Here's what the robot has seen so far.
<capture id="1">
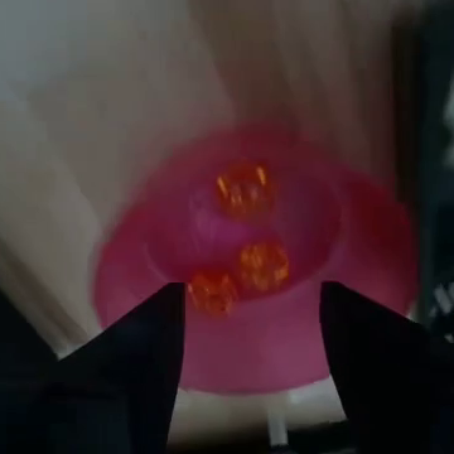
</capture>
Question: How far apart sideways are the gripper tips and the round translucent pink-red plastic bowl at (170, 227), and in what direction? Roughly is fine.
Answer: 27 mm left

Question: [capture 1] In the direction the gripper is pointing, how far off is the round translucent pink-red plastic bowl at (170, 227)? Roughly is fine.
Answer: 72 mm

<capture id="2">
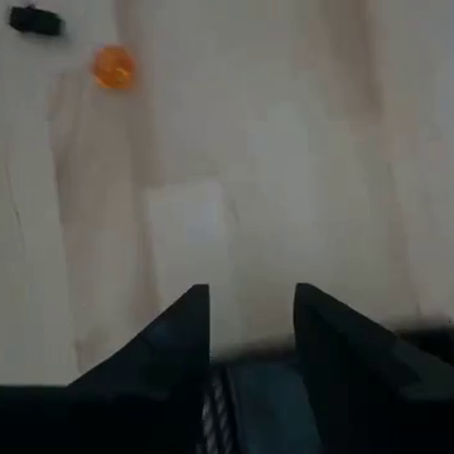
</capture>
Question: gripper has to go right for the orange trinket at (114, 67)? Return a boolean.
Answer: False

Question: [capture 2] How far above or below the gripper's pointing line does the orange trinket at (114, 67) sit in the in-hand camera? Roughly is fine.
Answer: 60 mm up

